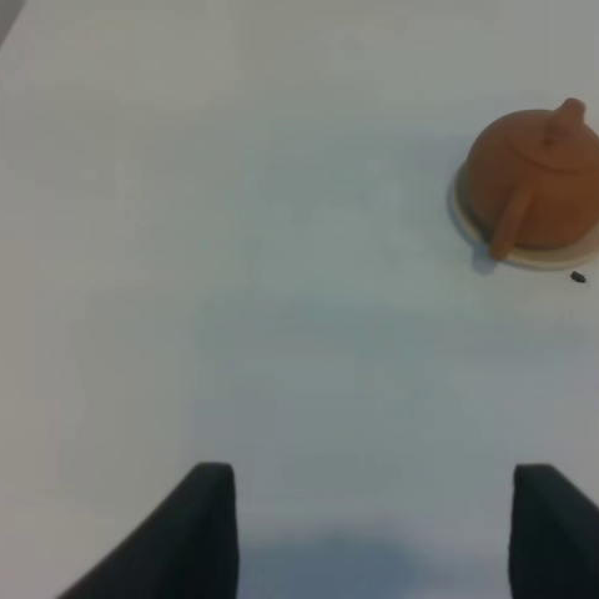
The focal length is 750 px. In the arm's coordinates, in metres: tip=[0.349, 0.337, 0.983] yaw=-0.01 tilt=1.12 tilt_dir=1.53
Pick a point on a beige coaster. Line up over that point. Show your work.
Beige coaster: at (594, 238)
Where the gripper would land: below the image
Offset right in the image ≈ 0.157 m
Offset up in the image ≈ 0.282 m
Image right, in the arm's axes = (cos(yaw), sin(yaw)) = (cos(-0.01), sin(-0.01)) = (1.000, -0.010)
Image up, in the arm's axes = (-sin(yaw), cos(yaw)) = (0.010, 1.000)
Move = offset right · image right + offset up · image up = 0.157 · (1.000, -0.010) + 0.282 · (0.010, 1.000) = (0.160, 0.280) m
New position = tip + move = (0.349, 0.337) + (0.160, 0.280) = (0.509, 0.617) m
Length of the move = √(0.160² + 0.280²) = 0.322 m
Lined up before moving (within 0.02 m)? 0.322 ≥ 0.02, so no
